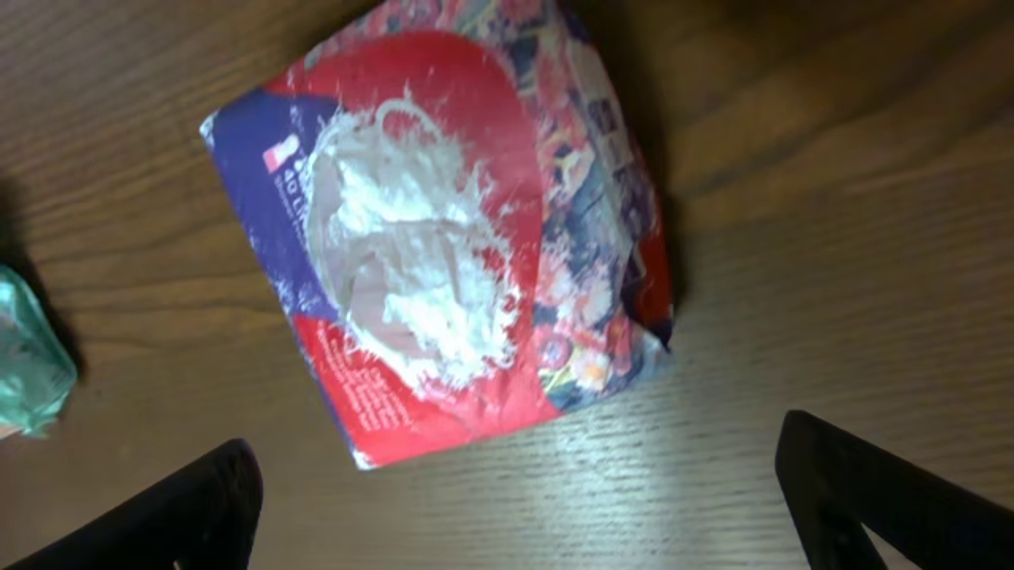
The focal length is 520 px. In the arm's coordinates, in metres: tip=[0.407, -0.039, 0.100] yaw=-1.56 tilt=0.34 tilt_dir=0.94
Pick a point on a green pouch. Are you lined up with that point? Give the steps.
Green pouch: at (37, 364)
Where the gripper would land: (555, 363)
Gap right in the picture ≈ -0.283 m
Gap up in the picture ≈ -0.049 m
Picture right, in the arm's axes = (cos(yaw), sin(yaw)) = (cos(-1.56), sin(-1.56)) = (0.011, -1.000)
Picture up, in the arm's axes = (-sin(yaw), cos(yaw)) = (1.000, 0.011)
Move = gap right * picture right + gap up * picture up = -0.283 * (0.011, -1.000) + (-0.049) * (1.000, 0.011) = (-0.052, 0.282) m
New position = tip + move = (0.407, -0.039) + (-0.052, 0.282) = (0.355, 0.243) m
Length of the move = sqrt((-0.052)^2 + 0.282^2) = 0.287 m
Lined up (within 0.02 m)? 0.287 >= 0.02, so no
